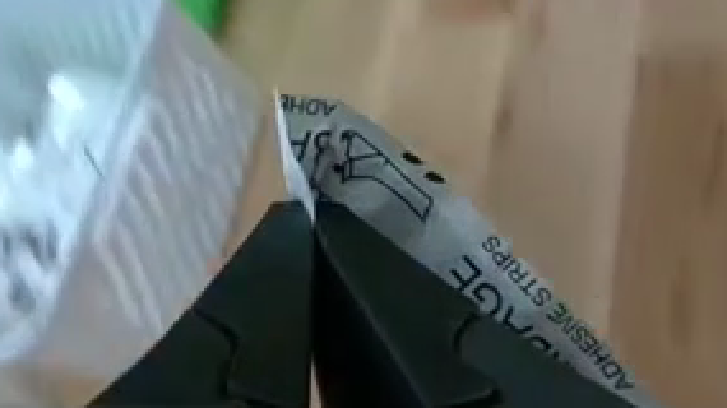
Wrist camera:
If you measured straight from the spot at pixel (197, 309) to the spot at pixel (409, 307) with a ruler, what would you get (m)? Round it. 0.02 m
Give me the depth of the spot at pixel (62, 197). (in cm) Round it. 30 cm
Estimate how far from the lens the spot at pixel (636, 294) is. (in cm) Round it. 25 cm
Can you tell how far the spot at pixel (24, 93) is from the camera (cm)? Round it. 37 cm
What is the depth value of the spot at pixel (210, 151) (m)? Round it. 0.31 m
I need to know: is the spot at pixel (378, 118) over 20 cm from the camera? yes
